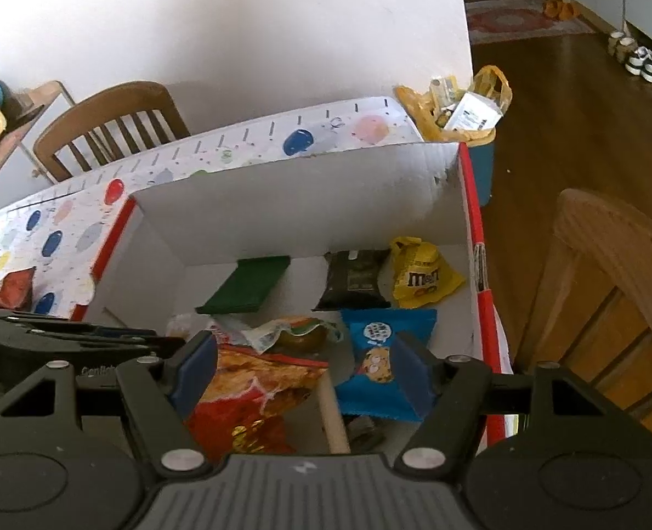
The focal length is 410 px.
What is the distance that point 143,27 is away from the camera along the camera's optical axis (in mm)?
964

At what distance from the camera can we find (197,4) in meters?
0.928

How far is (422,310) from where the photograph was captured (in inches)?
11.13

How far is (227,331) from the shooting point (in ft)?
0.977

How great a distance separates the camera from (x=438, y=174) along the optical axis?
27.4cm

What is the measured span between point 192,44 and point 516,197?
3.726 feet

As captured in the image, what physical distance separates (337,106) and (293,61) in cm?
70.8

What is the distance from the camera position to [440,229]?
0.315 meters

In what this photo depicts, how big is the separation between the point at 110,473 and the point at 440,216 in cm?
28.9

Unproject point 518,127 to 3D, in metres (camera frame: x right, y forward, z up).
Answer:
(0.785, 1.464, 0.543)

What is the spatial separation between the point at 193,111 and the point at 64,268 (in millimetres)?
896

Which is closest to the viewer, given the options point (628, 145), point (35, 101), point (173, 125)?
point (173, 125)

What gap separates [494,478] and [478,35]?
2.460 metres

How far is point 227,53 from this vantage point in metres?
1.061

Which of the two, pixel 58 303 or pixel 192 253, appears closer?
pixel 192 253

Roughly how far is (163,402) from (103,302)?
25.2 cm

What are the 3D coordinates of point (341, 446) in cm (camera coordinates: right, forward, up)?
(1.0, 22.8, -10.8)

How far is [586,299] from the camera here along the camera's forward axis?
2.881 ft

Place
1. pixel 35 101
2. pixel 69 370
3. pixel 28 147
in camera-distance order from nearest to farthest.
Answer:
pixel 69 370
pixel 28 147
pixel 35 101

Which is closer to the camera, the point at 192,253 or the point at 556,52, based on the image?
the point at 192,253

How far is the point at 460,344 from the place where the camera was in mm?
279

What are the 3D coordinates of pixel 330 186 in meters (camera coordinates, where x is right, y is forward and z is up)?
(0.003, 0.298, 0.058)

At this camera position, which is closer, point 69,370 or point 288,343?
point 69,370
